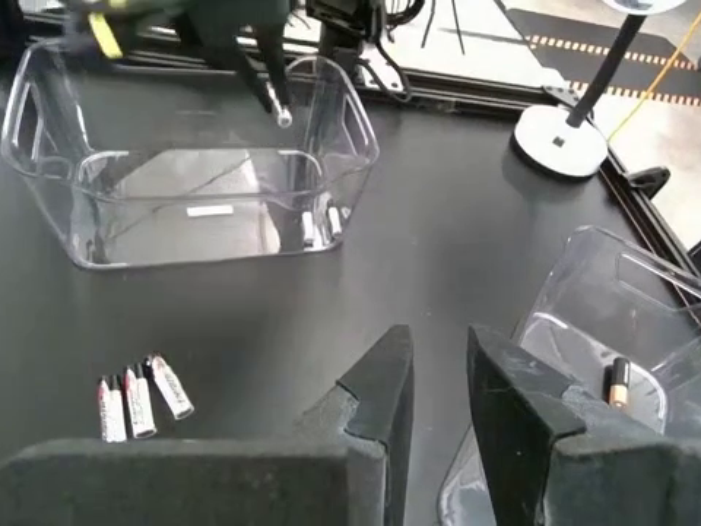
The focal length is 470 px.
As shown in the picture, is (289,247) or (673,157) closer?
(289,247)

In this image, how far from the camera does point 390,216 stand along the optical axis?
50.4 cm

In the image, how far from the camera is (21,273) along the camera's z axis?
1.275ft

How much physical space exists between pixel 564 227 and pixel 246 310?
0.38m

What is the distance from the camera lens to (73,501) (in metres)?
0.04

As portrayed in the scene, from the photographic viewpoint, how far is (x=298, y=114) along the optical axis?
539 mm

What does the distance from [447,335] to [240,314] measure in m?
0.18

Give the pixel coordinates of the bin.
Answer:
(189, 184)

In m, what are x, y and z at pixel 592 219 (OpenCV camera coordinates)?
(0.299, -0.053, 0.562)

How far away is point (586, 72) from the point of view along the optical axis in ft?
10.59

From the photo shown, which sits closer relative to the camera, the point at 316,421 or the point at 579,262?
the point at 316,421

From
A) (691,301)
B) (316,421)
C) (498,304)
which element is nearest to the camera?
(316,421)

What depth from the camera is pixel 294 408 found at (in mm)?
348

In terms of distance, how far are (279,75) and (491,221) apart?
0.975ft

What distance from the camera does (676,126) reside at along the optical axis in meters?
2.98

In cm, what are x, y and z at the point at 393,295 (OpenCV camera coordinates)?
(4.0, 3.0, 43.3)

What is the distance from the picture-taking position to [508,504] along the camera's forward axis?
74 millimetres

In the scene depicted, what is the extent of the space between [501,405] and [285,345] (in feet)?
1.04
